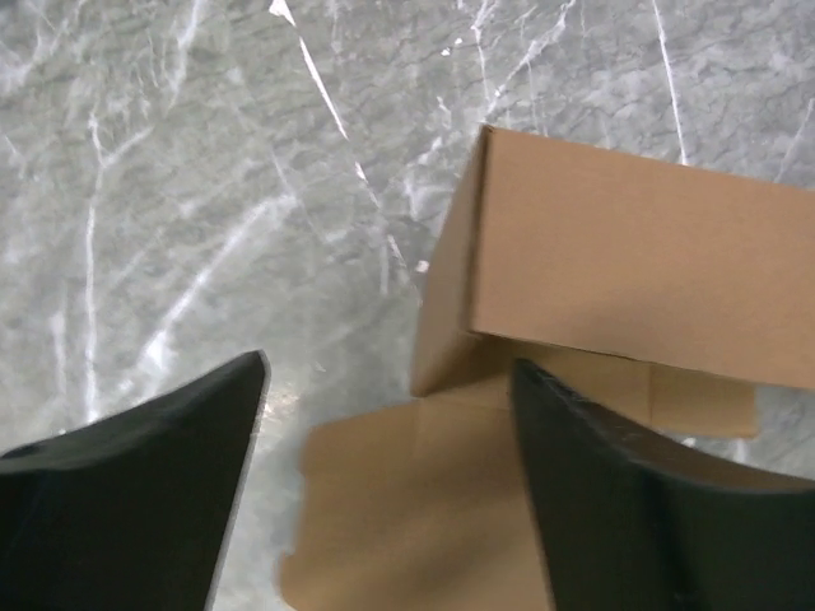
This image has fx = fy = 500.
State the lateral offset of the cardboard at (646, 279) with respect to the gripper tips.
right 68 mm

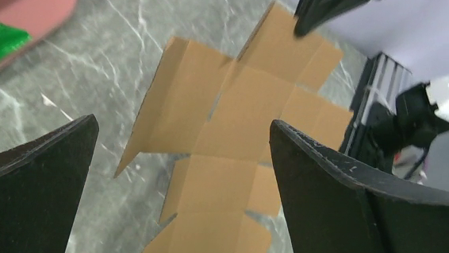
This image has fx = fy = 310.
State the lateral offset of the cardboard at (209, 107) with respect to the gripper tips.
right 19 mm

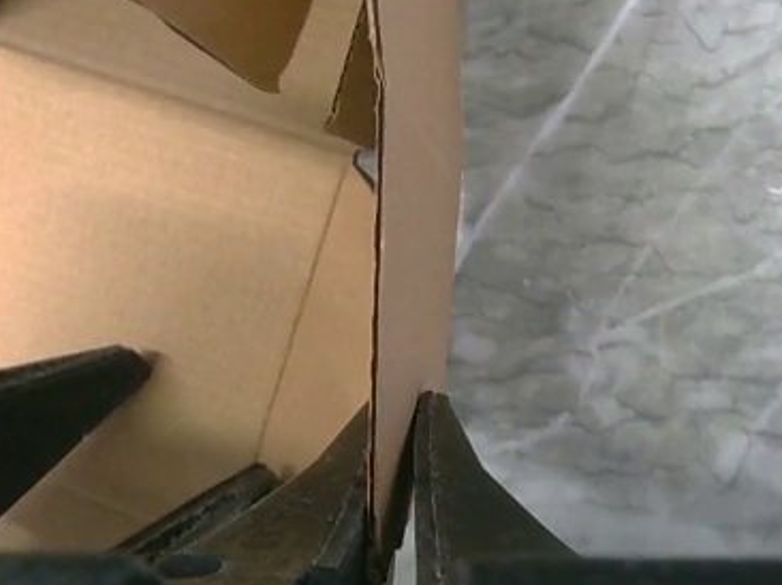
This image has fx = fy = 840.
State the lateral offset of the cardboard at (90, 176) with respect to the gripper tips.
left 79 mm

